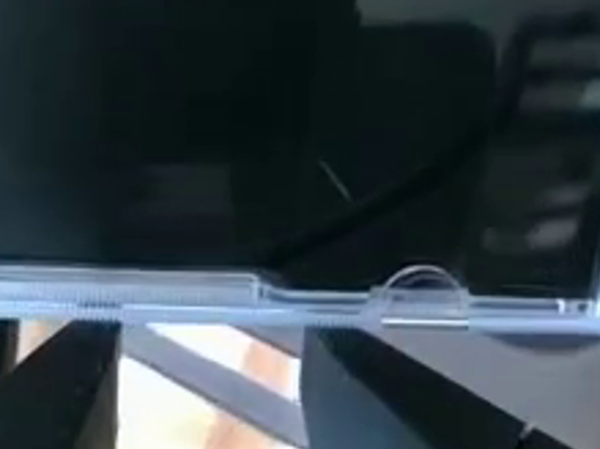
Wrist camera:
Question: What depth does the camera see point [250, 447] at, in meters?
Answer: About 0.262 meters

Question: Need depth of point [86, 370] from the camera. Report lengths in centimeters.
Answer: About 8.4 centimeters

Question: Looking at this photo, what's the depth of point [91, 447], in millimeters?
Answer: About 75 millimeters

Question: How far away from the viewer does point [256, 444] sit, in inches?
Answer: About 10.3 inches

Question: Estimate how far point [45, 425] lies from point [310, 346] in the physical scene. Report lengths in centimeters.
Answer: About 4.0 centimeters

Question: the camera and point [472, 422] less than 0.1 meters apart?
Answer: Yes

